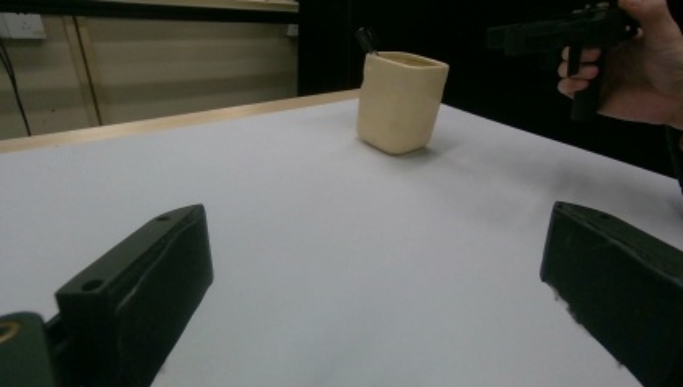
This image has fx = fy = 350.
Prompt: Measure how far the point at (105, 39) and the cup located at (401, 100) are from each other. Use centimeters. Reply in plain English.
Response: Approximately 130.3 centimeters.

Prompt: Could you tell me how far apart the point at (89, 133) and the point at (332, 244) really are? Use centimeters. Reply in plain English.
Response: Looks like 37.2 centimeters.

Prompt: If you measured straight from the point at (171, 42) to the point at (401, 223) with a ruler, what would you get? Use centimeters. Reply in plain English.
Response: Approximately 144.9 centimeters.

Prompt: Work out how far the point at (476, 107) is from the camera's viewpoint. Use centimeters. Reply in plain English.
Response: About 106.0 centimeters from the camera.

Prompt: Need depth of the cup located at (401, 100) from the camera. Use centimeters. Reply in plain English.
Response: 39.9 centimeters.

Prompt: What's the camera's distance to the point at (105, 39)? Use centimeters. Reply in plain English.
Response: Close to 122.7 centimeters.

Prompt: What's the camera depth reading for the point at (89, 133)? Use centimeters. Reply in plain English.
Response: Maybe 44.0 centimeters.

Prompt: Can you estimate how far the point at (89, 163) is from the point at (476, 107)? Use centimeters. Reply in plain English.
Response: ~100.5 centimeters

